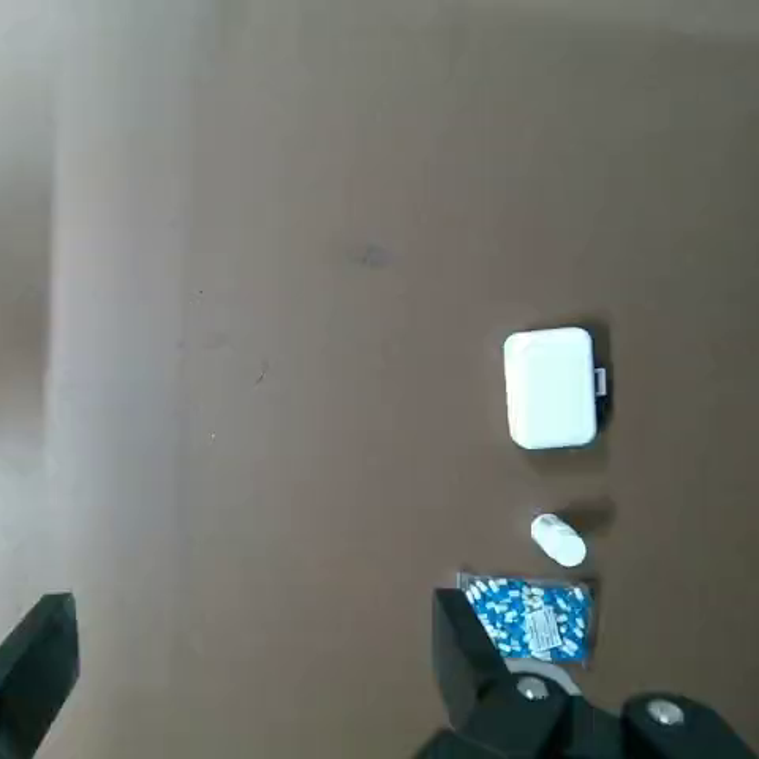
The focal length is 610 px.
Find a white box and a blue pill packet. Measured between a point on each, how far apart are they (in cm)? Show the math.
White box: at (551, 389), depth ≈ 54.9 cm
Blue pill packet: at (528, 617), depth ≈ 60.0 cm
Gap across the image ≈ 22.5 cm
Depth gap = 60.0 − 54.9 = 5.1 cm
Total distance = √(gap across the image² + depth gap²) = √(22.5² + 5.1²) = 23.1 cm
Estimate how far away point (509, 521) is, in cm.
60.2
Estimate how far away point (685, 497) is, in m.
0.594
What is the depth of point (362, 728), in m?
0.631
